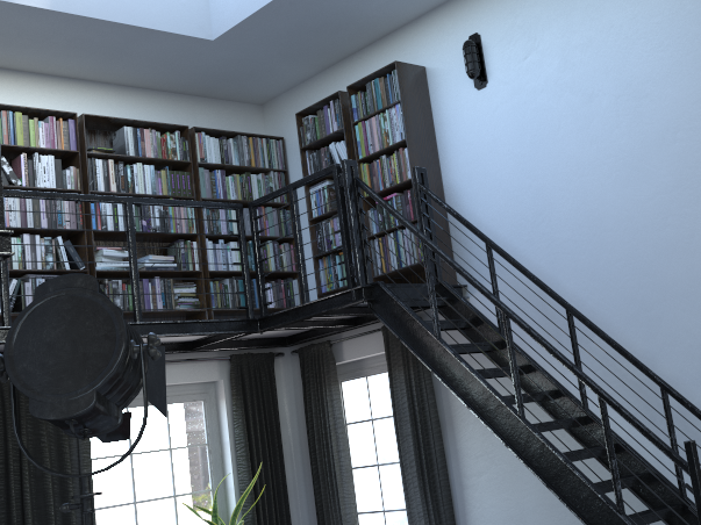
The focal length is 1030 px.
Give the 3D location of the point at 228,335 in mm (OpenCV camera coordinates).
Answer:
(-875, 522, 7596)

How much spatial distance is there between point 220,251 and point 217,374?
3.12 ft

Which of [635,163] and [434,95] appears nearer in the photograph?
[635,163]

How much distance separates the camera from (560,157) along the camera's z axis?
6.41 meters

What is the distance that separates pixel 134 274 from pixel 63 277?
409cm

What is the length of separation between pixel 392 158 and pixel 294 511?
2979 mm

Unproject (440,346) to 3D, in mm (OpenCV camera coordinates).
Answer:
(525, 492, 6027)

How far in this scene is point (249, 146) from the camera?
8.45m

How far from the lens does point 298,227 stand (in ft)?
23.0

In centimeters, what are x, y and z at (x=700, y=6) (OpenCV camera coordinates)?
(198, -145, 564)

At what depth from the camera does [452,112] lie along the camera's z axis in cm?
716

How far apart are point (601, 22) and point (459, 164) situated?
1.45 m

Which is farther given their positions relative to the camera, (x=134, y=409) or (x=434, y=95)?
(x=134, y=409)

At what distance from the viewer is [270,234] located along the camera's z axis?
27.5ft

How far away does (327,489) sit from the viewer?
798cm

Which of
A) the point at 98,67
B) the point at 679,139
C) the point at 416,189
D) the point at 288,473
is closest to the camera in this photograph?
the point at 679,139

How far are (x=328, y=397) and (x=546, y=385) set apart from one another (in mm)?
2323

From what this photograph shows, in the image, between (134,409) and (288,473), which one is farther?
(288,473)

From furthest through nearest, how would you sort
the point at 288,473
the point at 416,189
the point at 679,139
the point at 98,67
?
1. the point at 288,473
2. the point at 98,67
3. the point at 416,189
4. the point at 679,139

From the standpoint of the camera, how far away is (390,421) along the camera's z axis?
7845 millimetres

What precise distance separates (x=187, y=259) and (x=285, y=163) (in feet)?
4.24

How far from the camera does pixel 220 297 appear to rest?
26.1 feet

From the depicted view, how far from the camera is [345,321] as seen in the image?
781 centimetres
